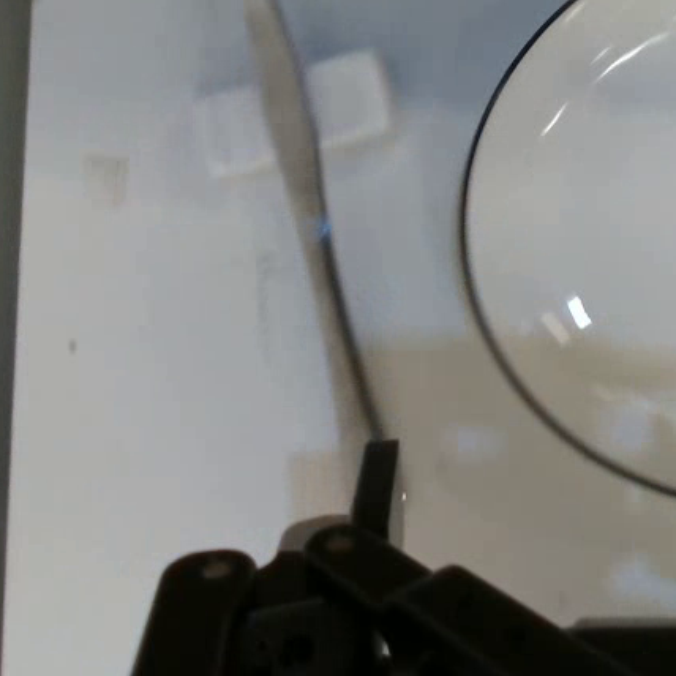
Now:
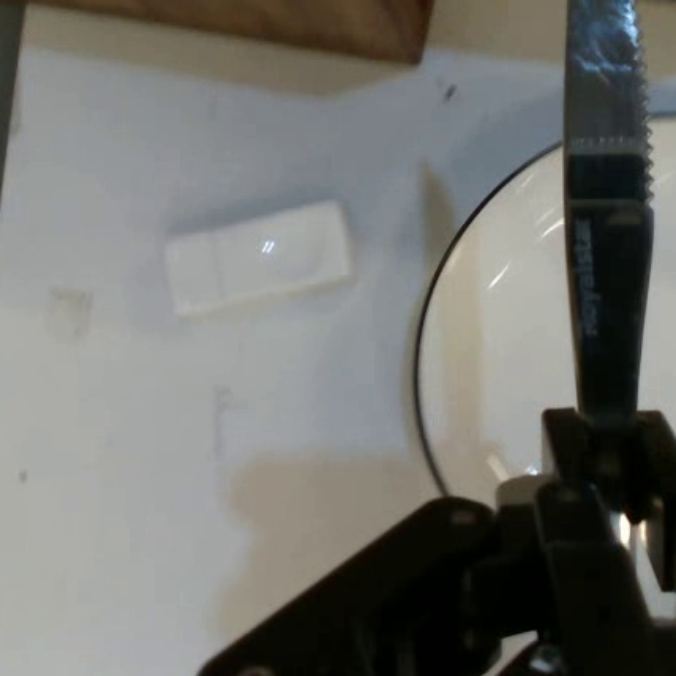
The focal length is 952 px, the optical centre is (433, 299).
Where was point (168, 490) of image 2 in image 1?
[214, 360]
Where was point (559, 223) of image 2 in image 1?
[620, 61]
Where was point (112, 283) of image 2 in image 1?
[146, 148]
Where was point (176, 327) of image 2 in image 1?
[213, 193]
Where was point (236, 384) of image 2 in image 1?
[277, 251]
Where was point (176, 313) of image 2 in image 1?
[212, 178]
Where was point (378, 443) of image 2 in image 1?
[426, 309]
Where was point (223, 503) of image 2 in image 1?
[270, 372]
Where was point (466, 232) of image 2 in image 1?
[512, 74]
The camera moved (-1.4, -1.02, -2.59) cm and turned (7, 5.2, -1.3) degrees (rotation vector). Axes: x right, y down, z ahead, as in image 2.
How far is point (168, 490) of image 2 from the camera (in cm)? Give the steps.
In image 1: (214, 360)
Lens distortion: small
Without the rotation = (214, 360) rotated by (-7, -5.2, 1.3) degrees = (114, 475)
Disparity in x = 114 - 168 = -54 px
Pixels from centre = 114 - 433 = -319 px
Depth = (focal length * move right - pixels from centre * move ahead) / disparity = (952 * (-1.4) - (-319) * (-2.59)) / (-54) = (-1332.8 - 826.21) / (-54) = -2159.01 / (-54) = 40.0 cm
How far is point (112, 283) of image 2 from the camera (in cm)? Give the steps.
In image 1: (146, 148)
Lens distortion: small
Without the rotation = (146, 148) rotated by (-7, -5.2, 1.3) degrees = (55, 255)
Disparity in x = 55 - 112 = -57 px
Pixels from centre = 55 - 433 = -378 px
Depth = (focal length * move right - pixels from centre * move ahead) / disparity = (952 * (-1.4) - (-378) * (-2.59)) / (-57) = (-1332.8 - 979.02) / (-57) = -2311.82 / (-57) = 40.6 cm
